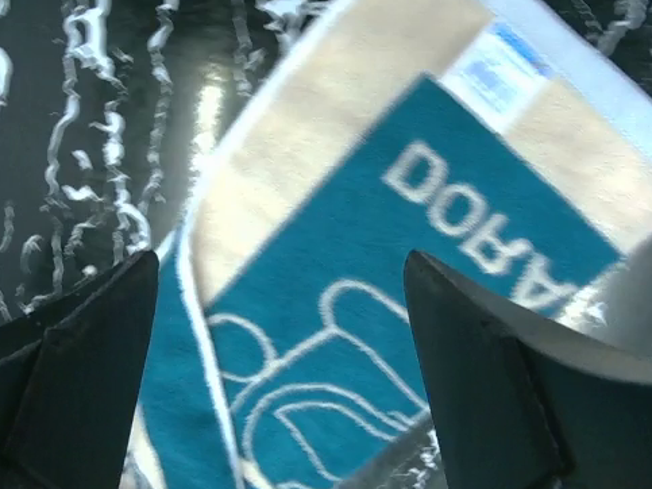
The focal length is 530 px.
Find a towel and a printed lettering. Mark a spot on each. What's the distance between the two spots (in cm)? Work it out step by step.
Towel: at (439, 119), depth ≈ 24.3 cm
Printed lettering: at (455, 193), depth ≈ 25.1 cm
Difference in the image plane ≈ 3.6 cm
Depth difference = 25.1 − 24.3 = 0.8 cm
Distance = √(difference in the image plane² + depth difference²) = √(3.6² + 0.8²) = 3.7 cm
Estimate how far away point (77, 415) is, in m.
0.09
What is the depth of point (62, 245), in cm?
31.1
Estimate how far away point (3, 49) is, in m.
0.28
